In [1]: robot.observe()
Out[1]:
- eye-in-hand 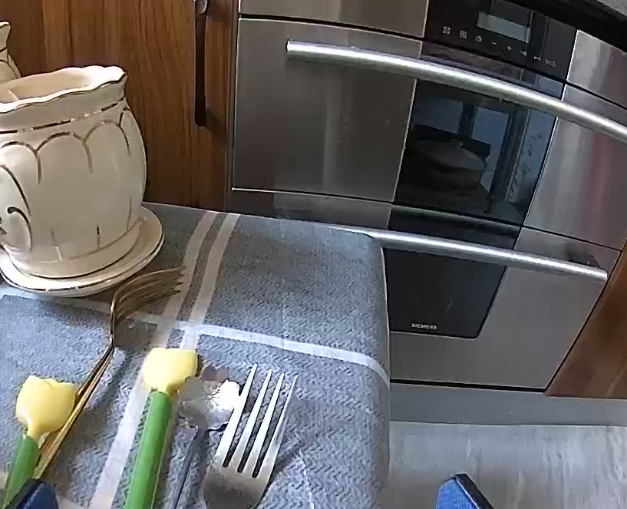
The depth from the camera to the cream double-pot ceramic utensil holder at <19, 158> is 180 millimeters.
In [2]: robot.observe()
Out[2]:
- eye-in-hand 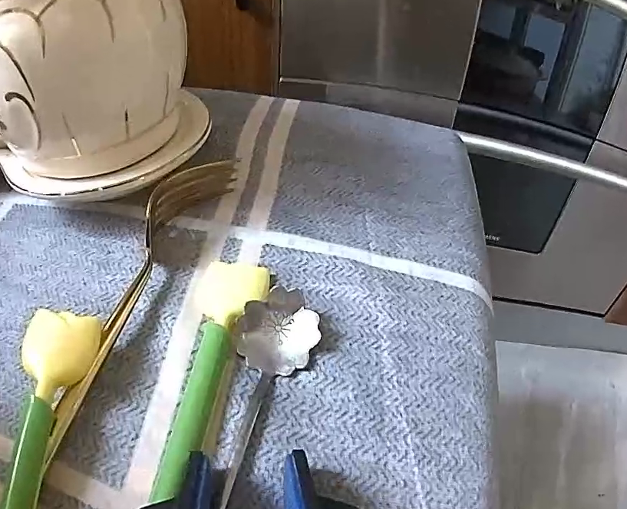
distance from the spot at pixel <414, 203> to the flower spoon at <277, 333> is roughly 99 millimeters
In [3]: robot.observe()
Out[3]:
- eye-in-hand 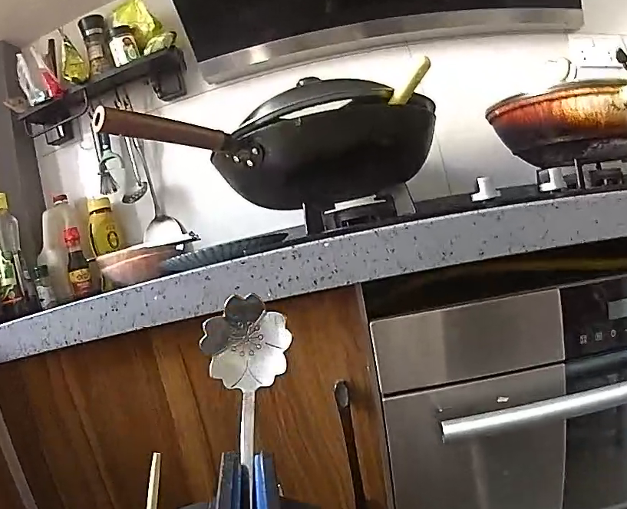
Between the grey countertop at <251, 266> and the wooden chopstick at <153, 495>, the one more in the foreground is the wooden chopstick.
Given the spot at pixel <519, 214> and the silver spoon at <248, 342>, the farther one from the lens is the spot at pixel <519, 214>.
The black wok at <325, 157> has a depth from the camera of 615 millimeters.
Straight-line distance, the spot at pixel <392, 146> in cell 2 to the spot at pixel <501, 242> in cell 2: 460 millimeters.
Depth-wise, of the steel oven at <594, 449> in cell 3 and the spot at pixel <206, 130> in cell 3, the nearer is the steel oven at <594, 449> in cell 3.
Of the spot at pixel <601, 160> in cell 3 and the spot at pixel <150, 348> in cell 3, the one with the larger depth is the spot at pixel <601, 160> in cell 3.
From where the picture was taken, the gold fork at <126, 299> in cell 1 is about 236 millimeters away.
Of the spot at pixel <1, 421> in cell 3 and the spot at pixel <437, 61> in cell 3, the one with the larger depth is the spot at pixel <437, 61> in cell 3.
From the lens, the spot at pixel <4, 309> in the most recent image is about 729 millimeters away.
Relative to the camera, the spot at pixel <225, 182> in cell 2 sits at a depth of 211 millimeters.
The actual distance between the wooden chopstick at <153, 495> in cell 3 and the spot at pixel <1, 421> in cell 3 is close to 416 millimeters.
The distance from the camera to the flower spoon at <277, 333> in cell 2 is 148 millimeters.
